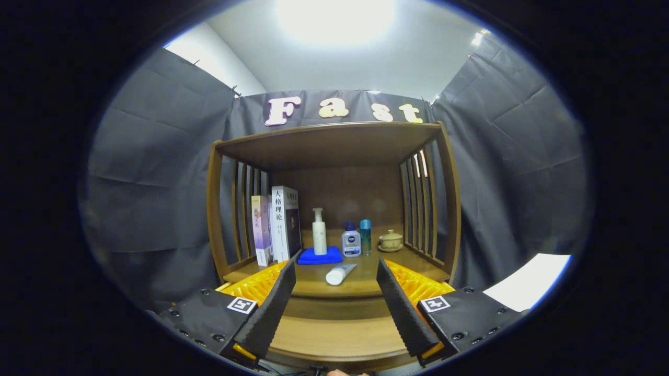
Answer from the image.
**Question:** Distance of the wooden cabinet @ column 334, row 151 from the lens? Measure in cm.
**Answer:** Roughly 47.2 cm.

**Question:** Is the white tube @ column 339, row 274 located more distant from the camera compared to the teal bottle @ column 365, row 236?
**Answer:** no

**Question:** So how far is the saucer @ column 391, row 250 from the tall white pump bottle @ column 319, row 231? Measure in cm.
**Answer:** About 25.4 cm.

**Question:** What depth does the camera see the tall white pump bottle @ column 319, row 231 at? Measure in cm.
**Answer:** Estimated at 54.6 cm.

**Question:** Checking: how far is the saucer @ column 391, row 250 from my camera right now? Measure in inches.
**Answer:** The depth is 21.0 in.

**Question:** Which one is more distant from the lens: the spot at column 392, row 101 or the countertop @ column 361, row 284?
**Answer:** The spot at column 392, row 101 is farther.

